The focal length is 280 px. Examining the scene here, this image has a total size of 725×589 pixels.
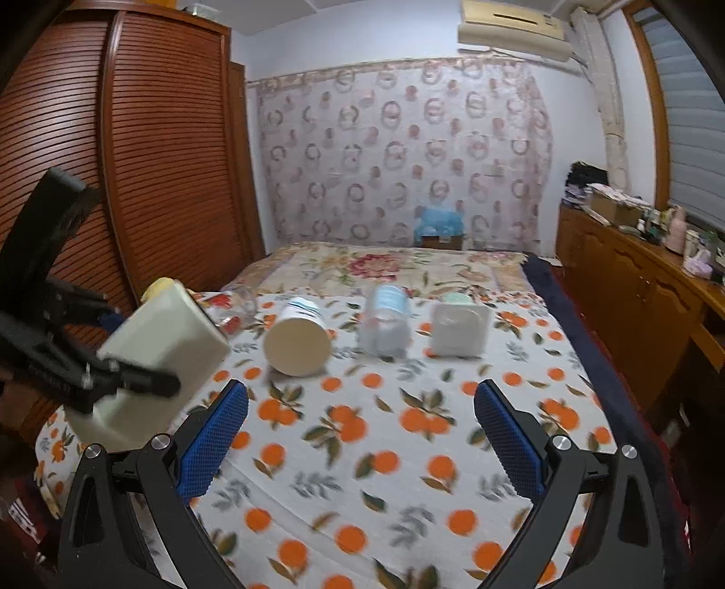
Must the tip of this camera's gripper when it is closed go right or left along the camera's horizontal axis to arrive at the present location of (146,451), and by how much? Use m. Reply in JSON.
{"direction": "left", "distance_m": 0.064}

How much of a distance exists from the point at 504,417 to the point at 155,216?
3.806ft

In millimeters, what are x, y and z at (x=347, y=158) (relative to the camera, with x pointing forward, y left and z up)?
(1964, 106, 1143)

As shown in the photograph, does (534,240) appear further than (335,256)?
Yes

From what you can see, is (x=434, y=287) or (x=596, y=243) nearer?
(x=434, y=287)

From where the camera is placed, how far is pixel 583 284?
1404 mm

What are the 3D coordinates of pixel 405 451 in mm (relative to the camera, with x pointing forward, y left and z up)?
(202, -36, -118)

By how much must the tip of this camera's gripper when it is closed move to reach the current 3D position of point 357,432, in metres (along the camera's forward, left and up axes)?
(0.095, 0.004, -0.073)

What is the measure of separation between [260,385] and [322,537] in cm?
17.9

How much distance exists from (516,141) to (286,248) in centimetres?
180.1

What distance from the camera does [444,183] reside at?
1.898m

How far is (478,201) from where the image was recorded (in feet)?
6.151

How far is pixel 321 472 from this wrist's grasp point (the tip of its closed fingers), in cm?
11.6

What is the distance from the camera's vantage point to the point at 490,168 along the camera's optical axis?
1726mm

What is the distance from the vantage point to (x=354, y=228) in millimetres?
2226

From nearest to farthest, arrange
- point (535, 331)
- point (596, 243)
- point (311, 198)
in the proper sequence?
point (535, 331)
point (596, 243)
point (311, 198)

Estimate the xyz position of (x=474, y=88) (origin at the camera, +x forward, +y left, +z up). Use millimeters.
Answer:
(1455, -834, 1595)

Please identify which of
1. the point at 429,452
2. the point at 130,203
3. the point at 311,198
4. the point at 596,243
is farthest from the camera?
the point at 311,198

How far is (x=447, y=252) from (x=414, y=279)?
429mm

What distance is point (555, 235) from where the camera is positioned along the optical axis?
1.817 metres

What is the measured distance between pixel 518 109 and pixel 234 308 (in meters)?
2.241

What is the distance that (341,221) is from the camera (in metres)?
2.223

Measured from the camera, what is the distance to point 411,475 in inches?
7.15

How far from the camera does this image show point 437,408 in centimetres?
23.8

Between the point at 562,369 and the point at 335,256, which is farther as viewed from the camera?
the point at 335,256

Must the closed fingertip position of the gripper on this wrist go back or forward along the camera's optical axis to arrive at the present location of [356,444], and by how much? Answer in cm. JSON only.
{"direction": "forward", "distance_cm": 8.3}
